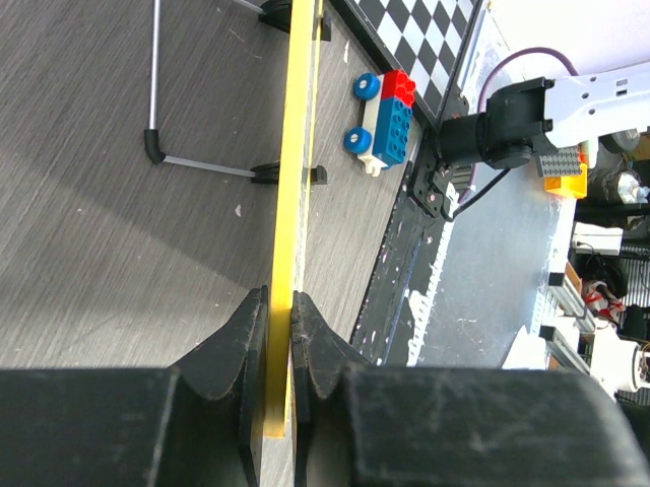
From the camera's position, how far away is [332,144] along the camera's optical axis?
46.5 centimetres

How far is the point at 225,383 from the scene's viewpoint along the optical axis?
0.070 metres

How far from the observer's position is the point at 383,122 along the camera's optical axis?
0.469m

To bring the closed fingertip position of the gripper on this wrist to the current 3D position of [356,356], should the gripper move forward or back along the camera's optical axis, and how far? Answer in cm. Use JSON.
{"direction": "back", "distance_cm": 5.6}

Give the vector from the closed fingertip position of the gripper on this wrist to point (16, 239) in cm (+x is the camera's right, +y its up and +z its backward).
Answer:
(-17.4, 2.1, -10.5)

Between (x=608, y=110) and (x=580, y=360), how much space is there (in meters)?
0.695

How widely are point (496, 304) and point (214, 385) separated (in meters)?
0.739

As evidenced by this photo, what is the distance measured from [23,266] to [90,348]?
70 millimetres

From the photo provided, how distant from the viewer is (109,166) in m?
0.295

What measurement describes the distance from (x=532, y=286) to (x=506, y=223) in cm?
16.2

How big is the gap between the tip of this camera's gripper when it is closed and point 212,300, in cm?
22.3

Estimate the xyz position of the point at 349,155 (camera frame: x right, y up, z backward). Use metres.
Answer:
(0.026, 0.096, -0.486)

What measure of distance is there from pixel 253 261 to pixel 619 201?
12.078 ft

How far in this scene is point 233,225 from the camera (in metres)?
0.372

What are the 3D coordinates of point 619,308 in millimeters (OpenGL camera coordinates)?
(2198, -493, -3490)

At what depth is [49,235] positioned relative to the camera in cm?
26.7

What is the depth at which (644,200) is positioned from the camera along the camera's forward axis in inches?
131.13

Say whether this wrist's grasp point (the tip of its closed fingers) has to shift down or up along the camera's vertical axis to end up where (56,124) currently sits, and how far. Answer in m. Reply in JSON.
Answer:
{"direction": "up", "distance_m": 0.097}

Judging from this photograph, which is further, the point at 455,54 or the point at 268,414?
the point at 455,54

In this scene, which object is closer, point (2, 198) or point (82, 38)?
point (2, 198)

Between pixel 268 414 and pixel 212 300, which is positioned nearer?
pixel 268 414

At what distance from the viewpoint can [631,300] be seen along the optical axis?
3513 mm

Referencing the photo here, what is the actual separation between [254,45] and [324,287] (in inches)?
9.49

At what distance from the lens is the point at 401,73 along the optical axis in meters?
0.477

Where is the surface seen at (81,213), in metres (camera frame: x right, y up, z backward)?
(-0.164, 0.020, -0.282)

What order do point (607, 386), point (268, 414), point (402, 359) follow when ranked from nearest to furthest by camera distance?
point (268, 414), point (402, 359), point (607, 386)

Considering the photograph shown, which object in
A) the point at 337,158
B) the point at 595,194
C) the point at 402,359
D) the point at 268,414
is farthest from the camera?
the point at 595,194
